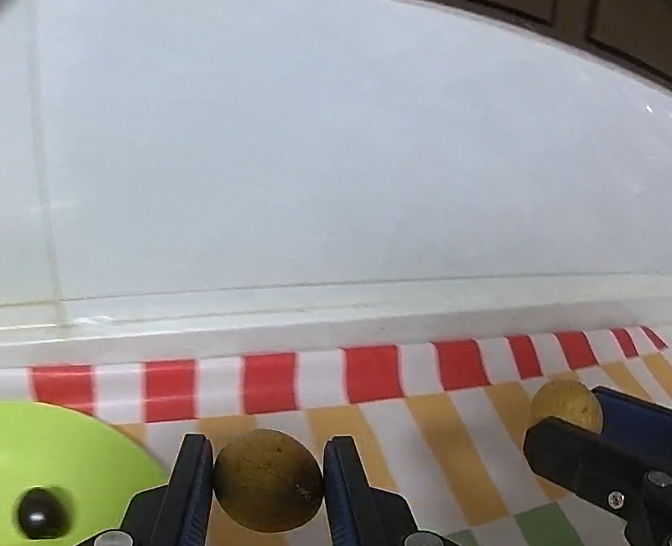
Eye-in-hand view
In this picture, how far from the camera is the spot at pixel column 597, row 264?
430 millimetres
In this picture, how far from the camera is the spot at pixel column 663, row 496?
94 millimetres
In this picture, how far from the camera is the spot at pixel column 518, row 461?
304 millimetres
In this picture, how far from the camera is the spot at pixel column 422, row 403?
337 millimetres
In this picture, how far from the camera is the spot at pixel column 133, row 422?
277 millimetres
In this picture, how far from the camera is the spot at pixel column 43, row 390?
263 millimetres
